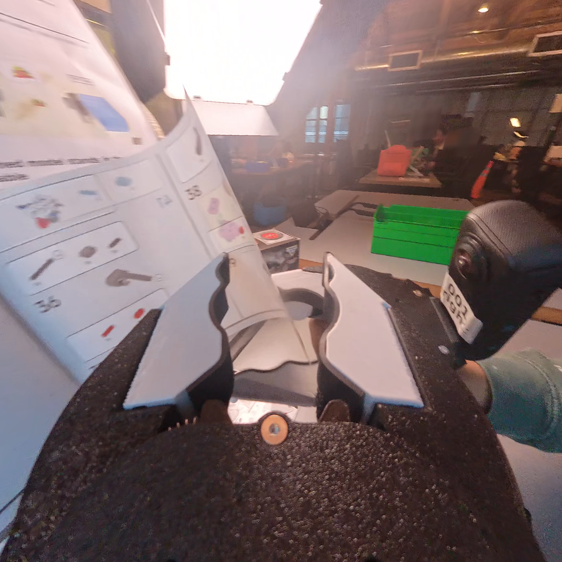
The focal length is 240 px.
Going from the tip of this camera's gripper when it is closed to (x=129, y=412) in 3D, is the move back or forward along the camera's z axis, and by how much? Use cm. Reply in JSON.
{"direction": "back", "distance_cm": 9.4}

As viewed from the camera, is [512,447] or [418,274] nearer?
[512,447]

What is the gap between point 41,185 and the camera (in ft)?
0.41

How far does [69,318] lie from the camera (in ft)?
0.42

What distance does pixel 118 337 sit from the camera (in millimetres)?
143

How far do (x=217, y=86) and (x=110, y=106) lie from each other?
311 millimetres

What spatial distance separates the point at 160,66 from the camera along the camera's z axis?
1.130 ft

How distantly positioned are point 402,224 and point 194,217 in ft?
1.91

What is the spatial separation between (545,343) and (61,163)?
0.68 metres

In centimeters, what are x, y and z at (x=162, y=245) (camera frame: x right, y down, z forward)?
(-8.3, -2.5, 16.4)

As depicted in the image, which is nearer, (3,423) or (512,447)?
(3,423)

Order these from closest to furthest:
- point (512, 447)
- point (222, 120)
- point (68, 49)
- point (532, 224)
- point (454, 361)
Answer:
point (532, 224) < point (454, 361) < point (68, 49) < point (512, 447) < point (222, 120)

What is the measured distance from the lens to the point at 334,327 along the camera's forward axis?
0.276ft

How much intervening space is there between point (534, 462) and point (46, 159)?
51.6cm

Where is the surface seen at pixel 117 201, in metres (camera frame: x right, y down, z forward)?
(-0.107, -0.052, 0.153)

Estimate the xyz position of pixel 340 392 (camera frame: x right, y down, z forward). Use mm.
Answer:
(18, 33, 70)

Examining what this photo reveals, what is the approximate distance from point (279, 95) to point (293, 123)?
0.06m

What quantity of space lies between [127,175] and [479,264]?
209mm

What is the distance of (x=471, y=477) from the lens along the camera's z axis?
49 millimetres

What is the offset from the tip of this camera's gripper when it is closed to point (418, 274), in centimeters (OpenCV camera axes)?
(32.8, 0.0, 41.0)

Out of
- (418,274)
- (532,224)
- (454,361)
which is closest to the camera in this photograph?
(532,224)

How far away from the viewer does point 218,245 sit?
0.515 ft

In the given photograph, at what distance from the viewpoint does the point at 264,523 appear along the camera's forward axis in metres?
0.04

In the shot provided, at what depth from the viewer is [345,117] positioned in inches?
180.46

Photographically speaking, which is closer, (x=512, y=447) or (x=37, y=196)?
(x=37, y=196)

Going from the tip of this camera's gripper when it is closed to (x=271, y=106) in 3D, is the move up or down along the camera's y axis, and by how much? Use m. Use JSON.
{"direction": "up", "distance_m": 0.348}

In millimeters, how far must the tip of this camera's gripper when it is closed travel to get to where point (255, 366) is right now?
270
